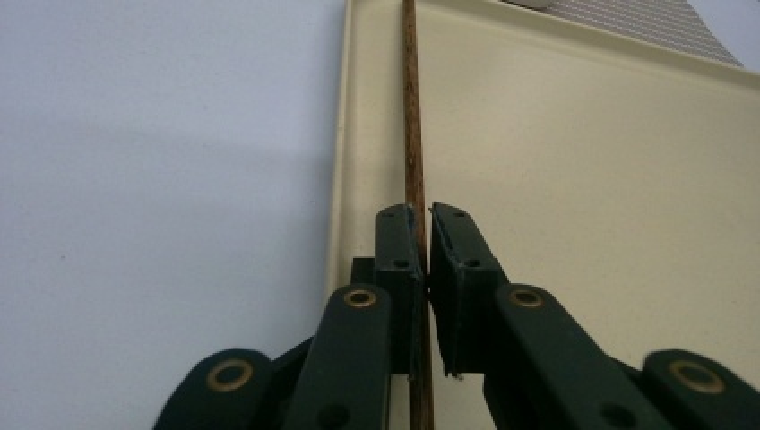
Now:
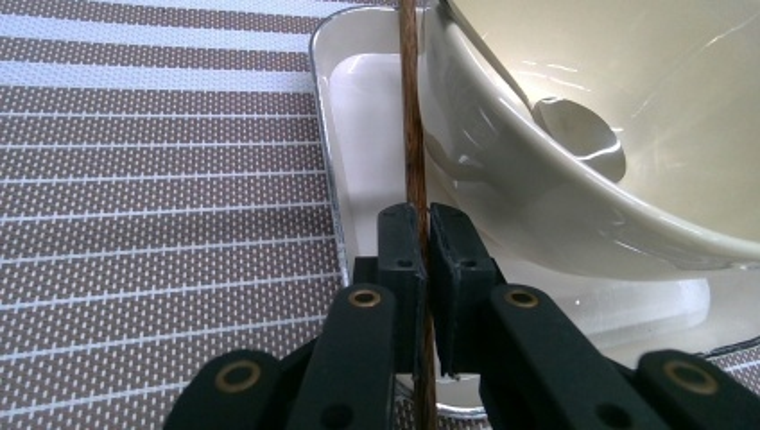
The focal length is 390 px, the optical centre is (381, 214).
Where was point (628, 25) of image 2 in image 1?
out of view
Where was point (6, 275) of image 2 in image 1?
out of view
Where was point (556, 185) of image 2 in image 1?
moved
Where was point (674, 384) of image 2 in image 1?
on the gripper
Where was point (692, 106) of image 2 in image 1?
out of view
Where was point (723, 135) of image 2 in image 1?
out of view
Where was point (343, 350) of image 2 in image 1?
on the gripper
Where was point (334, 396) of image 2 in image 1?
on the gripper
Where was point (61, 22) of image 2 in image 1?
out of view
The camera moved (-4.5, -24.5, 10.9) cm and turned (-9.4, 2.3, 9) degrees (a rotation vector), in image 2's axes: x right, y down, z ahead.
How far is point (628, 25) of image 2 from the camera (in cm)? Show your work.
Same point in image 1: out of view, so can't triangulate
Estimated depth ≈ 14.2 cm
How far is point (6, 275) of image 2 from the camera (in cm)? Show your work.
Same point in image 1: out of view, so can't triangulate
Estimated depth ≈ 10.3 cm
